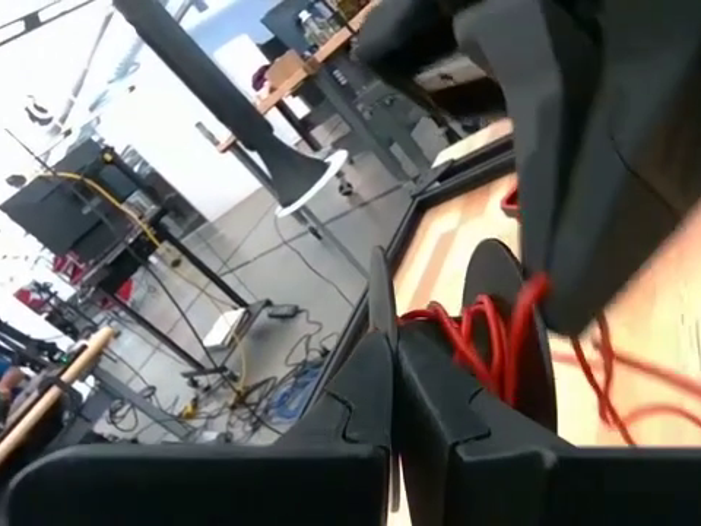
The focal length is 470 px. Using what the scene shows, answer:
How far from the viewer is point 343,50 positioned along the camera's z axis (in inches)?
95.04

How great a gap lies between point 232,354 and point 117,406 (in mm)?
680

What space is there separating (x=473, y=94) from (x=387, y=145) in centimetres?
257.6

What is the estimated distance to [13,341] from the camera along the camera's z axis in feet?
7.184

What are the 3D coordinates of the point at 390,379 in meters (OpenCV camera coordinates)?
(0.007, 0.019, 0.078)

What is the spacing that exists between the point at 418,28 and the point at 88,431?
7.973 ft

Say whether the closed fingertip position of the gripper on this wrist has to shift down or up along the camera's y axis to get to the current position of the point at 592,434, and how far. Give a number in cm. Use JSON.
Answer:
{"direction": "down", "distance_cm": 8.1}

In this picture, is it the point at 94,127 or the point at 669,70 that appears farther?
the point at 94,127

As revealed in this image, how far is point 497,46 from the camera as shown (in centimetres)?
11.7

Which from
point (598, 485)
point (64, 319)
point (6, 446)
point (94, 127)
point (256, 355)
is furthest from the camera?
point (94, 127)

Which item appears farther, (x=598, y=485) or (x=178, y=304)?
(x=178, y=304)

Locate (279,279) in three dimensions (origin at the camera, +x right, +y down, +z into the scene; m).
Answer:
(-0.515, 0.123, 3.448)

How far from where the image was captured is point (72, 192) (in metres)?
2.343

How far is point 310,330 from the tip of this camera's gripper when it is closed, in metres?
2.406

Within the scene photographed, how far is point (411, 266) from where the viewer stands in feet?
1.923

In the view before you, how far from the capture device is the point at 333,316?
95.42 inches

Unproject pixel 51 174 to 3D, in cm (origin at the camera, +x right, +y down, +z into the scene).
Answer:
(-146.4, -43.3, 230.6)

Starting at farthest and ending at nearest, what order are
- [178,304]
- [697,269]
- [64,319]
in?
[64,319]
[178,304]
[697,269]

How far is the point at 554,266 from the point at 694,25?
5.0cm

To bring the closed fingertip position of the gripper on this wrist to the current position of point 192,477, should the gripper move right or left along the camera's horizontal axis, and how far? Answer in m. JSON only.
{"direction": "left", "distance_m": 0.022}

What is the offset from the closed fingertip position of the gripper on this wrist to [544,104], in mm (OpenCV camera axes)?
(35, -57, 0)

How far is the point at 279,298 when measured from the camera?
316.3 cm

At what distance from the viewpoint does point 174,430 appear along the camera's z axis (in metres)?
2.499

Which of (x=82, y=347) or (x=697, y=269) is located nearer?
(x=697, y=269)

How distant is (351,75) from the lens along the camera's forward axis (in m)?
2.516

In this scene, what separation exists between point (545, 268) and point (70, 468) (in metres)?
0.094

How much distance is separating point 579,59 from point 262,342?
2.811 meters
